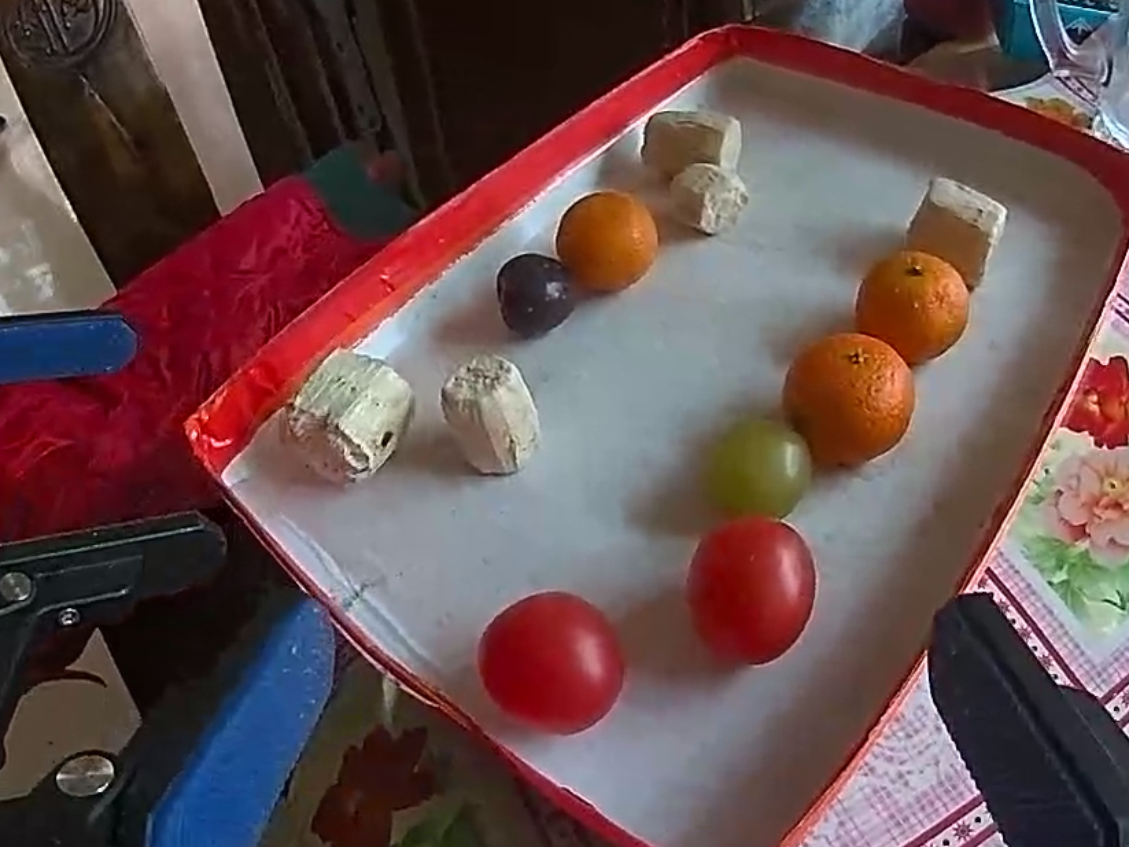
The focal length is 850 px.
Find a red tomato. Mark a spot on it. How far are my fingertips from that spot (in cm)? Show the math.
Where the fingertips would meet: at (632, 601), depth ≈ 12.9 cm
Red tomato: at (553, 666), depth ≈ 17.2 cm
Forward = object depth - fingertip depth = 17.2 - 12.9 = 4.3 cm
Right of the fingertips ≈ -1.6 cm
Down from the fingertips ≈ 2.7 cm
Straight-line distance = √(forward² + right² + down²) = √(4.3² + (-1.6)² + 2.7²) = 5.3 cm
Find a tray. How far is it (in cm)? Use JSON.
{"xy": [714, 765], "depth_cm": 17.7}
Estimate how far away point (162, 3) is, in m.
2.784
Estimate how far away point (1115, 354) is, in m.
0.253
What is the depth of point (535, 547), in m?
0.222
